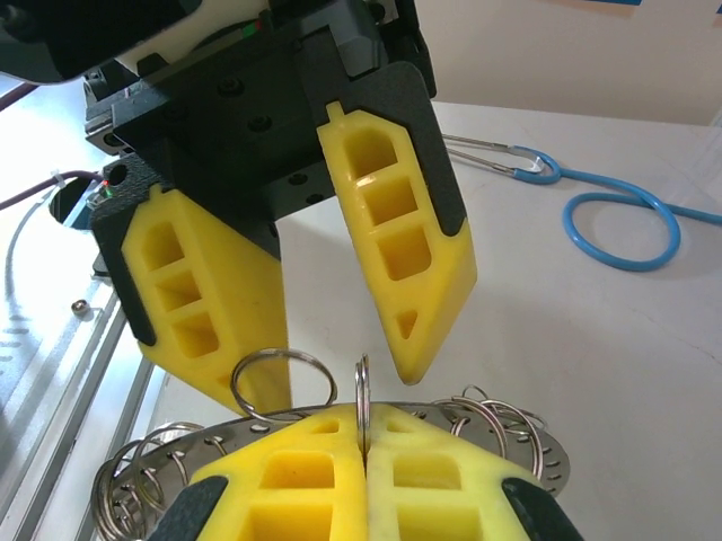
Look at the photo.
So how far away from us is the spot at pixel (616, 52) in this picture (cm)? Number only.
61.0

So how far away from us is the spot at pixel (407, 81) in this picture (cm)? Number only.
10.0

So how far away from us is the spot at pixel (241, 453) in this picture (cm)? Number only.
7.1

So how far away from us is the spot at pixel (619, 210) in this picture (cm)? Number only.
47.1

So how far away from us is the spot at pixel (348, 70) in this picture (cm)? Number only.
10.3

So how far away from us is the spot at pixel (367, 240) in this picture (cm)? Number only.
9.9

